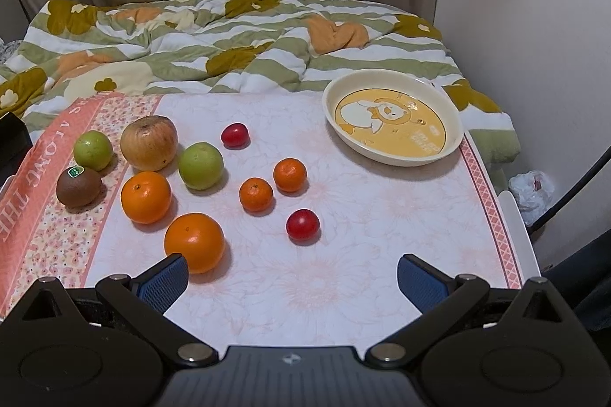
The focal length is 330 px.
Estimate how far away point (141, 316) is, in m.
0.07
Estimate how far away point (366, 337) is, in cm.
26.7
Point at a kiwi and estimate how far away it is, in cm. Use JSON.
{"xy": [78, 187], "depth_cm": 33.5}
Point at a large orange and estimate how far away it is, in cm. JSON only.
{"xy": [196, 237], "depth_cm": 28.3}
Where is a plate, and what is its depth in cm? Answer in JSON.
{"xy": [396, 119], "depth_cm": 45.5}
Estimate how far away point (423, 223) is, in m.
0.35
